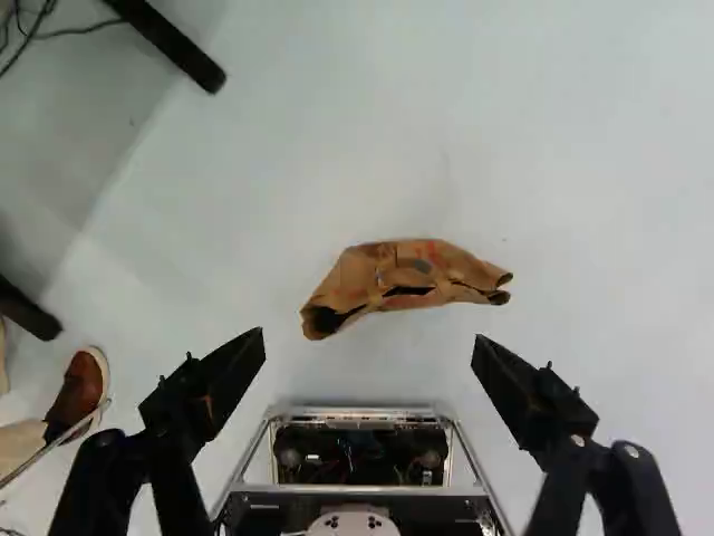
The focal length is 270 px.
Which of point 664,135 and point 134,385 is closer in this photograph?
point 664,135

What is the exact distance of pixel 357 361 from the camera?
80.4 centimetres

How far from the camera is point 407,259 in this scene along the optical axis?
0.595 metres

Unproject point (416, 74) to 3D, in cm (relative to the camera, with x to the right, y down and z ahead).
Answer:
(13.1, -51.9, 67.3)

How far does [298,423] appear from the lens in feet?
2.437

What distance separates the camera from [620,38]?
25.70 inches

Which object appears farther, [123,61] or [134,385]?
[134,385]

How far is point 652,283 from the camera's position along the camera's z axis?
2.481ft

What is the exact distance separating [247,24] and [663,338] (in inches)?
57.69

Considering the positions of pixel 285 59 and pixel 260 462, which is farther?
pixel 260 462

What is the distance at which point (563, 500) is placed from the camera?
0.273ft

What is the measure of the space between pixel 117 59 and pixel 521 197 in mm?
1128

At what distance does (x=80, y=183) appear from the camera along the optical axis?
72.4cm

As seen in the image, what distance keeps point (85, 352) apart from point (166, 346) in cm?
23.9

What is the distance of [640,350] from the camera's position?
790 mm

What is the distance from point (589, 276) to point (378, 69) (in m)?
0.807

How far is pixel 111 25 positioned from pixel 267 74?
43.4 centimetres

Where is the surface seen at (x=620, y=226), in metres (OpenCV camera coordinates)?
(0.716, -0.146, 0.731)

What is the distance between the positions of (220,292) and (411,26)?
863 millimetres

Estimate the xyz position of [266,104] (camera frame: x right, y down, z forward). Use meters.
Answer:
(-0.256, -0.450, 0.687)

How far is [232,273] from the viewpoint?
0.761 m
